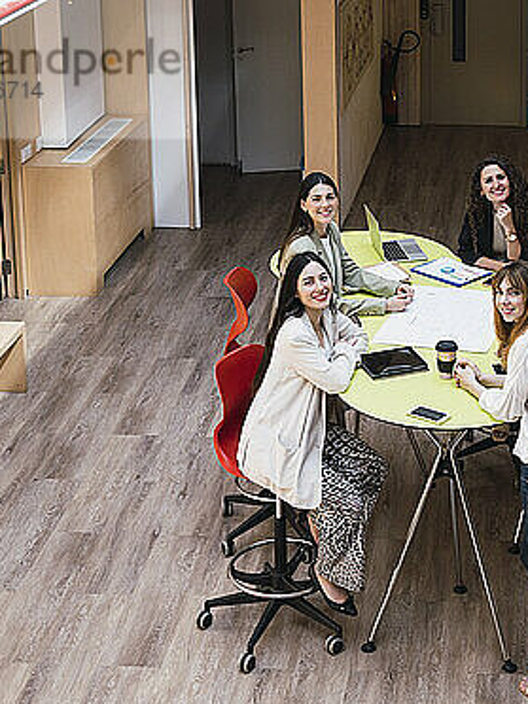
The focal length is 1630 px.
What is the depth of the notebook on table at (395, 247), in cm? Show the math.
Opposite edges: (363, 211), (428, 258)
Real span: about 38.5 cm
Apparent span = sqrt((428 - 363)^2 + (258 - 211)^2) = 80 px
Distance = focal length * real span / apparent span = 1630 * 38.5 / 80 = 784.4 cm
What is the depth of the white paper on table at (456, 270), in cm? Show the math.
Opposite edges: (411, 269), (492, 273)
Real span: about 37.6 cm
Apparent span = sqrt((492 - 411)^2 + (273 - 269)^2) = 81 px
Distance = focal length * real span / apparent span = 1630 * 37.6 / 81 = 756.6 cm
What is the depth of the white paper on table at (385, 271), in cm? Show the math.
Opposite edges: (367, 267), (408, 282)
Real span: about 20.4 cm
Apparent span = sqrt((408 - 367)^2 + (282 - 267)^2) = 44 px
Distance = focal length * real span / apparent span = 1630 * 20.4 / 44 = 755.7 cm
